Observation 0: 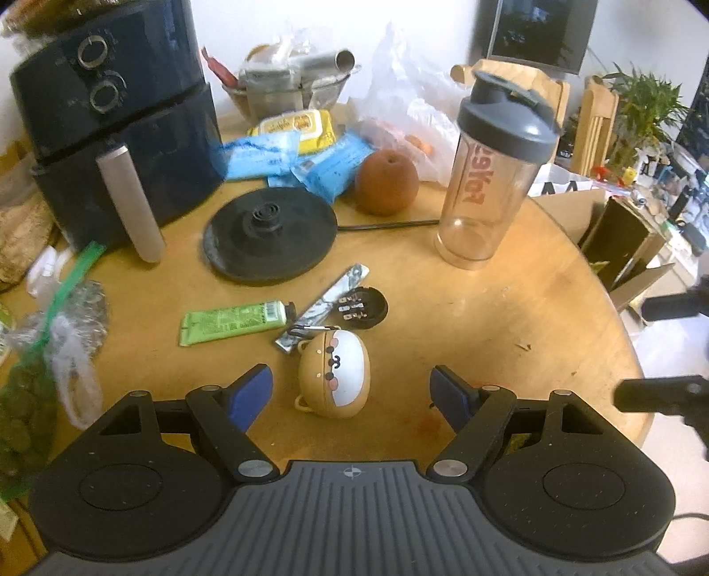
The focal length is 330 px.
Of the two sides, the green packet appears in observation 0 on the left.
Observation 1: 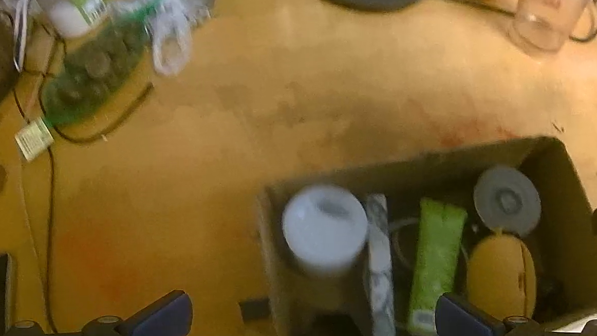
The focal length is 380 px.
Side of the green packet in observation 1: right.
